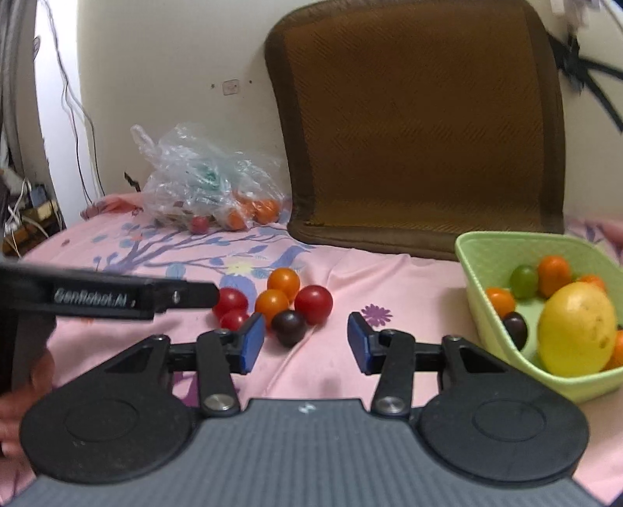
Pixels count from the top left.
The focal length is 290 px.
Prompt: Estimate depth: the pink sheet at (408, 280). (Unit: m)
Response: 0.261 m or so.

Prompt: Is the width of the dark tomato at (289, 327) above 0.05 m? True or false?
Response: False

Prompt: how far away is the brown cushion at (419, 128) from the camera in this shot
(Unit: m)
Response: 0.312 m or so.

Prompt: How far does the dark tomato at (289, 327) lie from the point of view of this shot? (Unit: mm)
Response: Its depth is about 196 mm.

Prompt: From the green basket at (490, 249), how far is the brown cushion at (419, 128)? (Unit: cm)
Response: Around 17.4 cm, point to point.

